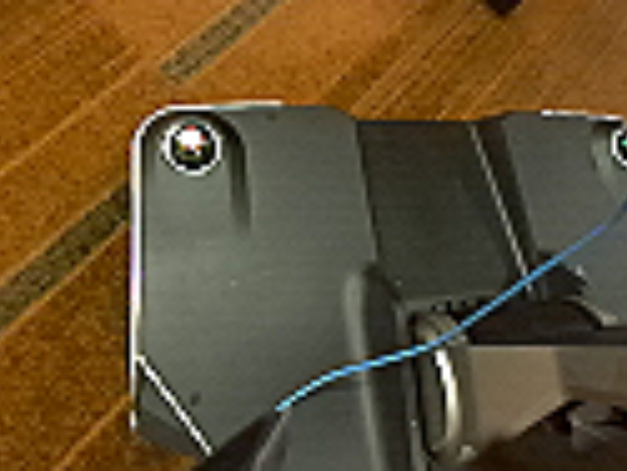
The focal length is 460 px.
* **point (32,398) distance to camera (millimetres):** 636
* **point (82,147) minus point (544,243) depth (millimetres):** 221
* **point (448,238) distance from point (383,373) (millimetres):** 185
* **deeper object, point (383,373) vs point (348,132):** point (348,132)
